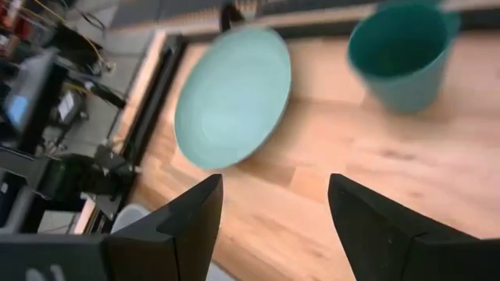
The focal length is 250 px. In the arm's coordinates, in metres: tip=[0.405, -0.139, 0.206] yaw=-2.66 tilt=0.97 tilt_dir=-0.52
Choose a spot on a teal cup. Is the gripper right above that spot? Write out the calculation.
Teal cup: at (401, 39)
Where the gripper would land: (387, 223)
Gap right in the image ~ 0.058 m
Gap up in the image ~ 0.166 m
Image right, in the arm's axes = (cos(yaw), sin(yaw)) = (cos(-2.66), sin(-2.66)) = (-0.886, -0.463)
Image up, in the arm's axes = (-sin(yaw), cos(yaw)) = (0.463, -0.886)
Move = gap right * image right + gap up * image up = 0.058 * (-0.886, -0.463) + 0.166 * (0.463, -0.886) = (0.025, -0.174) m
Goal = tip + move = (0.405, -0.139) + (0.025, -0.174) = (0.430, -0.313) m
Length of the move = sqrt(0.025**2 + (-0.174)**2) = 0.176 m
Lined up (within 0.02 m)? 0.176 >= 0.02, so no
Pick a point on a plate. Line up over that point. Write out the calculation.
Plate: at (233, 98)
Where the gripper would land: (387, 223)
Gap right in the image ~ -0.213 m
Gap up in the image ~ 0.230 m
Image right, in the arm's axes = (cos(yaw), sin(yaw)) = (cos(-2.66), sin(-2.66)) = (-0.886, -0.463)
Image up, in the arm's axes = (-sin(yaw), cos(yaw)) = (0.463, -0.886)
Move = gap right * image right + gap up * image up = -0.213 * (-0.886, -0.463) + 0.230 * (0.463, -0.886) = (0.295, -0.105) m
Goal = tip + move = (0.405, -0.139) + (0.295, -0.105) = (0.700, -0.244) m
Length of the move = sqrt(0.295**2 + (-0.105)**2) = 0.313 m
Lined up already (within 0.02 m)? 0.313 >= 0.02, so no
